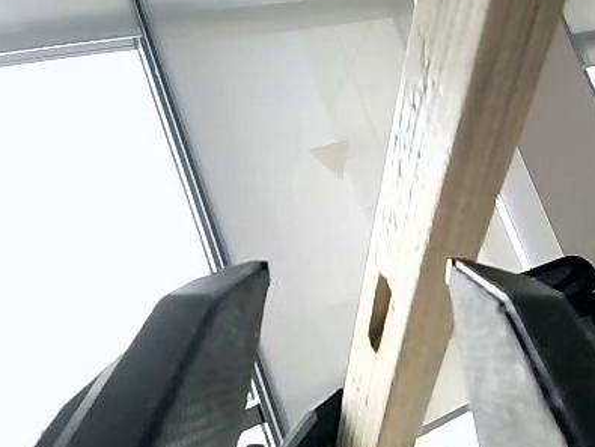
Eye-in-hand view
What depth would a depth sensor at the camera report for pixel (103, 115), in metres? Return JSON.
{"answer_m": 1.57}
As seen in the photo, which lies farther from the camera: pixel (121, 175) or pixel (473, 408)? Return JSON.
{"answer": "pixel (121, 175)"}
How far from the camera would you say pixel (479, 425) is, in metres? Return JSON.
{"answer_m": 0.08}
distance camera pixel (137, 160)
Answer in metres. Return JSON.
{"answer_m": 1.56}
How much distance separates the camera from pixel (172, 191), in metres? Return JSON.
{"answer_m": 1.56}
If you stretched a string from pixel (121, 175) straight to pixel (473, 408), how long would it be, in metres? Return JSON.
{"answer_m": 1.58}
